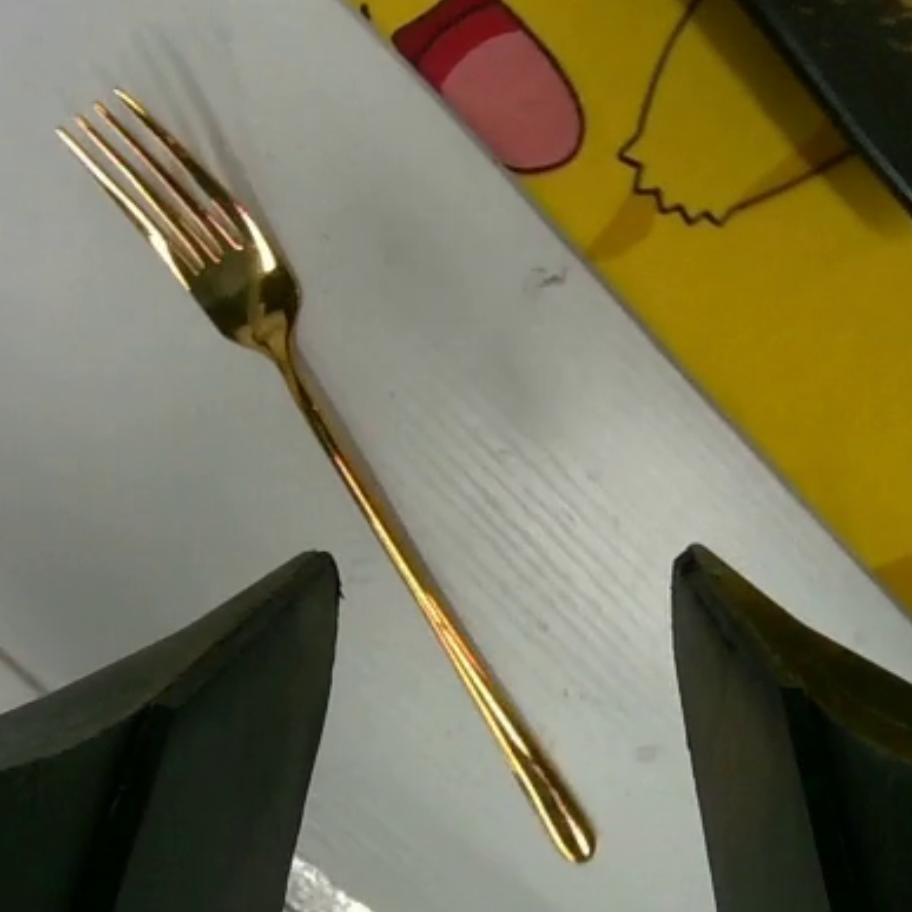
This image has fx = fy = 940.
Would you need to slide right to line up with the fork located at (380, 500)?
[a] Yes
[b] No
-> b
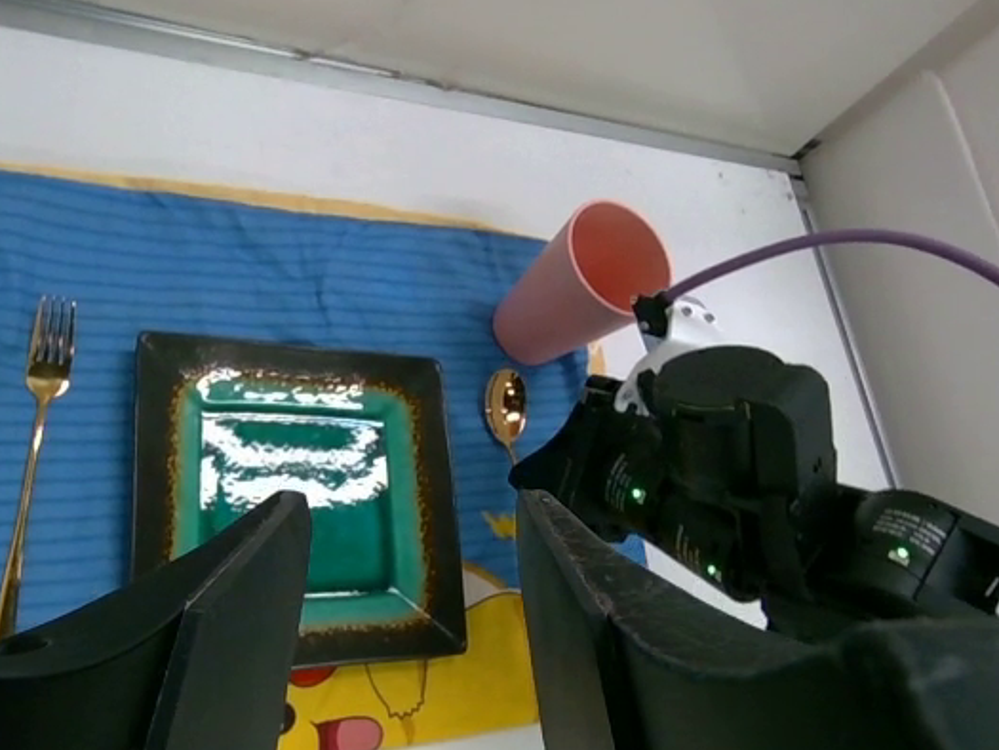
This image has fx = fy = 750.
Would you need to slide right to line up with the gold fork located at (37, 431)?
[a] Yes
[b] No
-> b
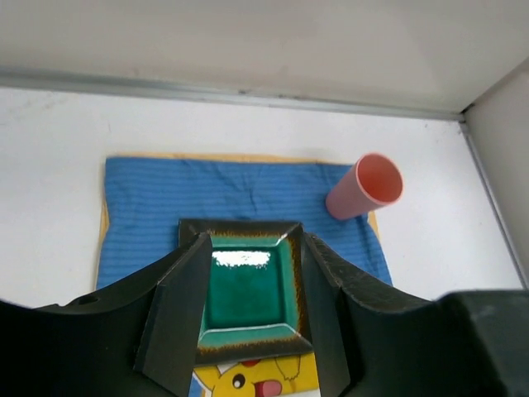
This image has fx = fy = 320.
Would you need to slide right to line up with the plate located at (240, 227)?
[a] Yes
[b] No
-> b
